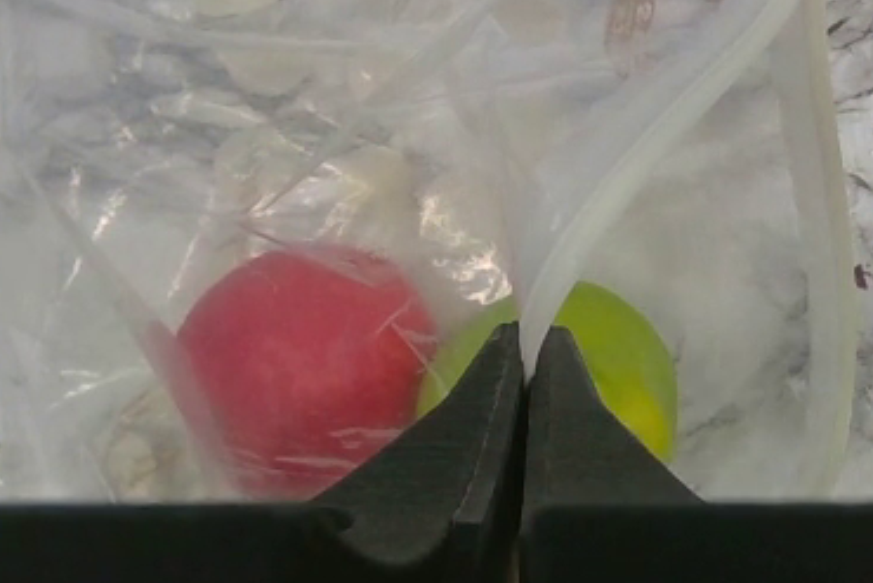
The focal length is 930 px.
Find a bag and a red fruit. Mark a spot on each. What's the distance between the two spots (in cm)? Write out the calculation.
Bag: at (246, 182), depth ≈ 32.2 cm
Red fruit: at (310, 345), depth ≈ 24.3 cm
Gap across the image ≈ 6.5 cm
Depth gap = 32.2 - 24.3 = 7.9 cm
Distance = √(gap across the image² + depth gap²) = √(6.5² + 7.9²) = 10.2 cm
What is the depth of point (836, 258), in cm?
33.8
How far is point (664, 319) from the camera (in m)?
0.332
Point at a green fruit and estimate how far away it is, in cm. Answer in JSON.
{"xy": [628, 359], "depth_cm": 25.0}
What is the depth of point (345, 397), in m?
0.242
